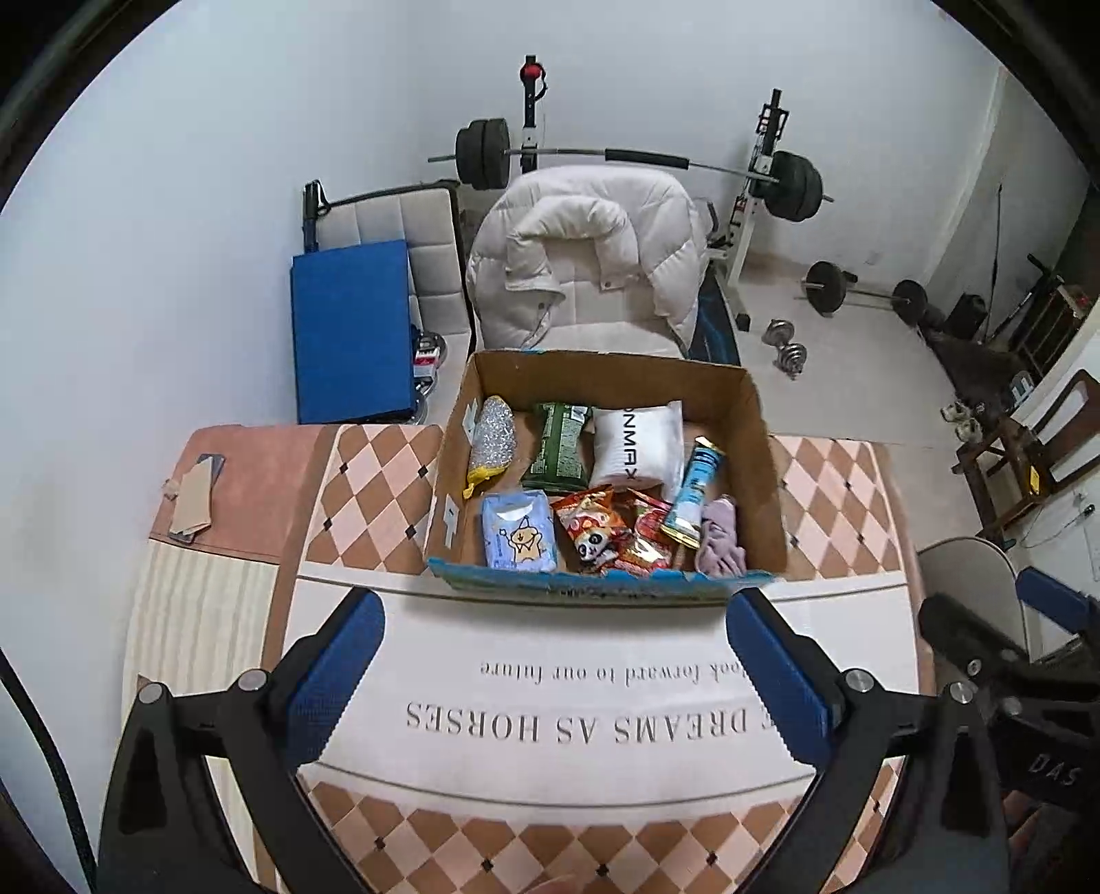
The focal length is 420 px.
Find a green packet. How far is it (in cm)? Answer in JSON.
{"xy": [561, 441], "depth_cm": 48.1}
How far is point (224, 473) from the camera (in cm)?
51.9
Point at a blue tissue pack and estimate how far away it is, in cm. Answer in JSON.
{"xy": [518, 533], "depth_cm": 44.1}
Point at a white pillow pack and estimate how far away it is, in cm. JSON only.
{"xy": [638, 448], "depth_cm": 46.2}
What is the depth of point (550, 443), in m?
0.481
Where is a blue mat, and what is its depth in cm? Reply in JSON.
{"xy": [351, 331], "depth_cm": 87.4}
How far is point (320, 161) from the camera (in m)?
0.774
